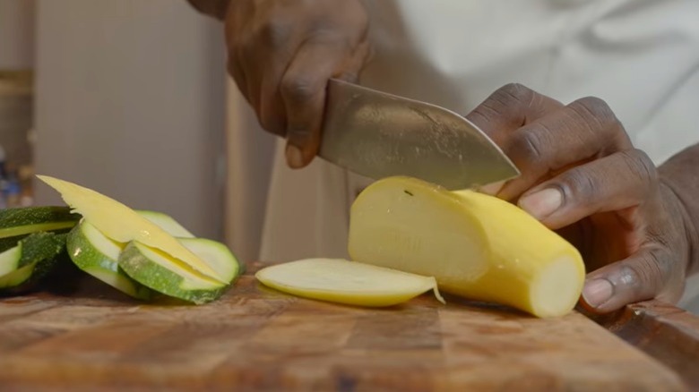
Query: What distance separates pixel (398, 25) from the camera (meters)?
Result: 0.841 meters
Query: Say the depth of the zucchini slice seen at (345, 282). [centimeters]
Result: 62.1 centimeters
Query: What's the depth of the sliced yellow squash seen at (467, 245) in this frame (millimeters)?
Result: 614 millimeters
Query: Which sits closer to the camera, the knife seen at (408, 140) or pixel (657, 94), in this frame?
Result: the knife seen at (408, 140)
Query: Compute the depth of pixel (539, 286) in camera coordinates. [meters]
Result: 0.584 meters
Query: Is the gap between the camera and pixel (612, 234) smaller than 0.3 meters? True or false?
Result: false
